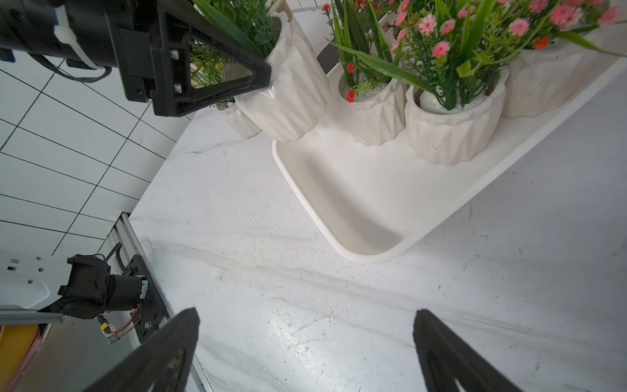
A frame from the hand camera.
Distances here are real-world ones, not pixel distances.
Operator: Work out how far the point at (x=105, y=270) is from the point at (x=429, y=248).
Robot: Between the point at (x=105, y=270) and the point at (x=429, y=248), the distance is 53.4 centimeters.
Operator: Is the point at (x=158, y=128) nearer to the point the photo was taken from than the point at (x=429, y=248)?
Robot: no
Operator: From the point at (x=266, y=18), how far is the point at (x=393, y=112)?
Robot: Straight-line distance, the point at (x=266, y=18) to the point at (x=393, y=112): 18.1 centimeters.
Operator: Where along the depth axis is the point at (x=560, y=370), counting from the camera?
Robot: The distance from the camera to the point at (x=560, y=370) is 17.8 centimeters.
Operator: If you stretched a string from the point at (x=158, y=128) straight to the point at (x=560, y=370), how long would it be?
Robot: The distance of the point at (x=158, y=128) from the point at (x=560, y=370) is about 88.7 centimeters.
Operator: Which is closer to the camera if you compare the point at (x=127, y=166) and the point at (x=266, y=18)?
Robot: In the comparison between the point at (x=127, y=166) and the point at (x=266, y=18), the closer to the camera is the point at (x=266, y=18).
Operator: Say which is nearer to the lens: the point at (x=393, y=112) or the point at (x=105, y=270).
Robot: Of the point at (x=105, y=270) and the point at (x=393, y=112), the one nearer the lens is the point at (x=393, y=112).
